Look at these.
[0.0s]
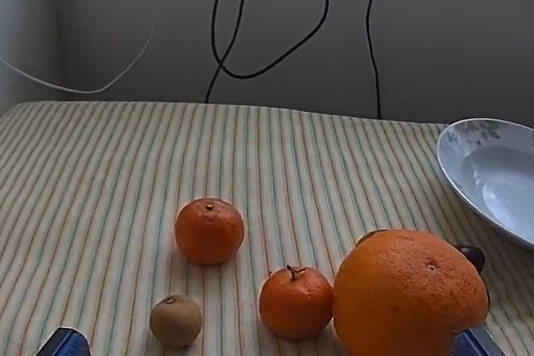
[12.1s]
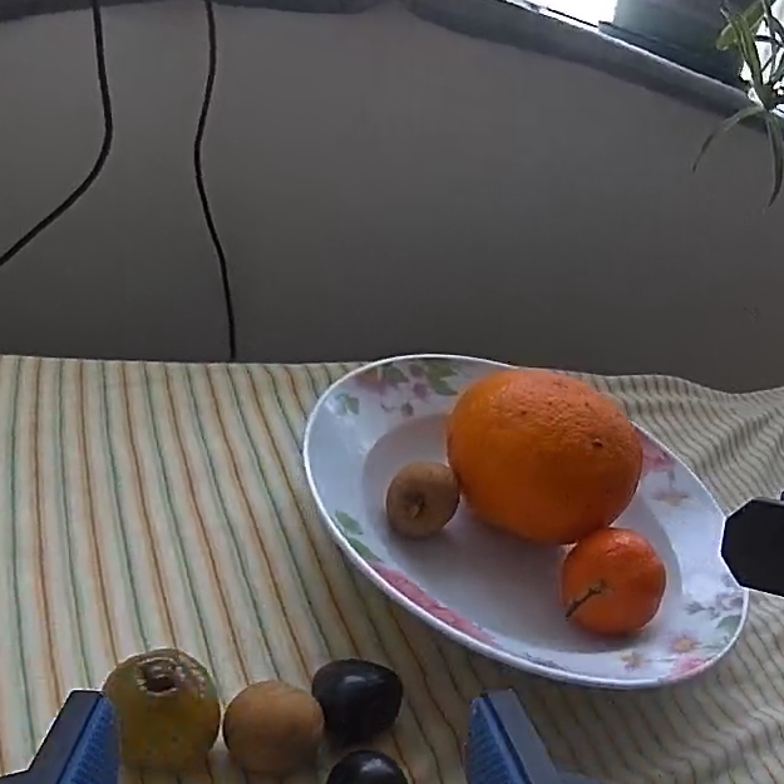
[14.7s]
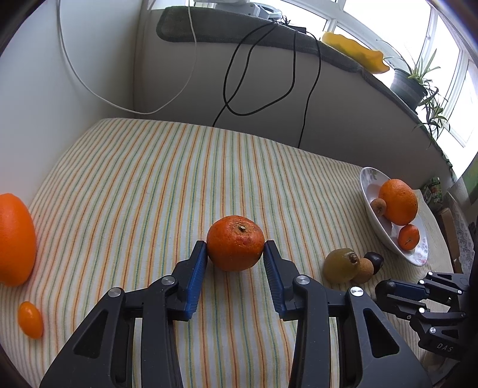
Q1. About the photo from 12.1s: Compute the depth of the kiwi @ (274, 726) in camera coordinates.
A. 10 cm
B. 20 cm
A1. B

